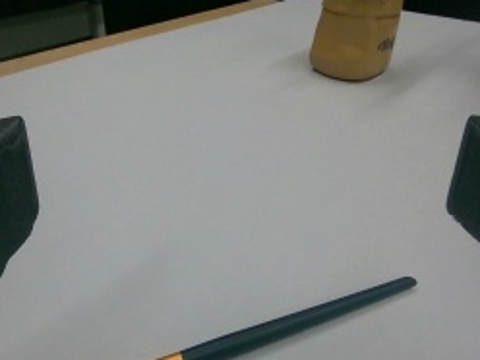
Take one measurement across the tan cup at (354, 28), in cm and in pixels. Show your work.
Actual size ≈ 6.8 cm
Edges: (320, 20), (393, 37)
Size in the image = √((393 − 320)² + (37 − 20)²) = 75 px
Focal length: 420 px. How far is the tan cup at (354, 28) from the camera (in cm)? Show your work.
Distance = focal length × actual size ÷ size in the image = 420 × 6.8 ÷ 75 = 38.1 cm
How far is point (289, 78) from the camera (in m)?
0.399
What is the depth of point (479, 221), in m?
0.081
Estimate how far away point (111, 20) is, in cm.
180.4
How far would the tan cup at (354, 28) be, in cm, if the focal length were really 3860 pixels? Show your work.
Distance = focal length × actual size ÷ size in the image = 3860 × 6.8 ÷ 75 = 350.0 cm
